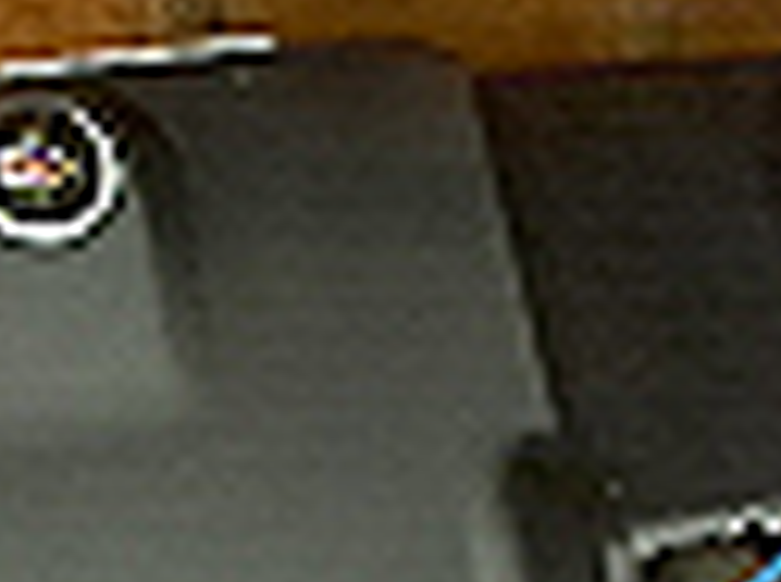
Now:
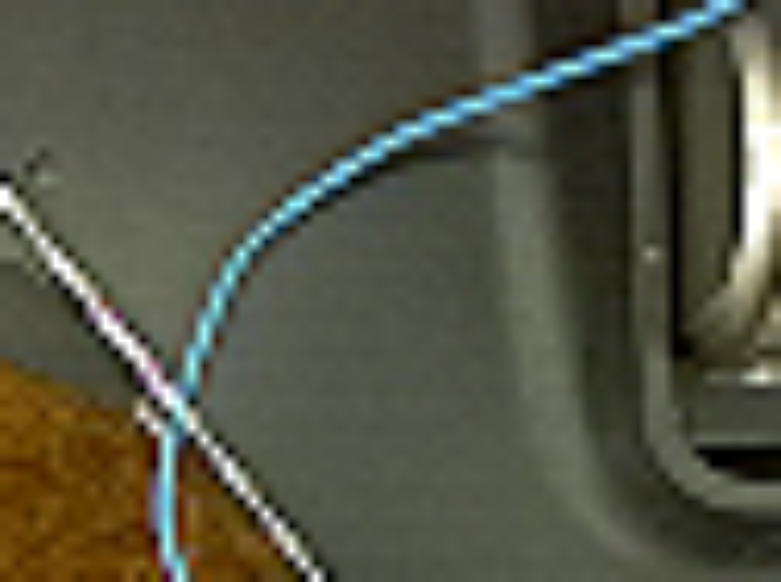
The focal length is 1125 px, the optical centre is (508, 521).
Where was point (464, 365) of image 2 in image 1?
out of view
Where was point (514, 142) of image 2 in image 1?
out of view
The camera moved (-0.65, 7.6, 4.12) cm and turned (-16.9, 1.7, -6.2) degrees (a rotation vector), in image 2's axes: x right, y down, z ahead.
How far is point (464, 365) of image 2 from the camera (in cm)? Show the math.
Same point in image 1: out of view, so can't triangulate
Depth by eye ≈ 37.6 cm
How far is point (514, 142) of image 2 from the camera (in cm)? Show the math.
Same point in image 1: out of view, so can't triangulate
Depth by eye ≈ 36.5 cm
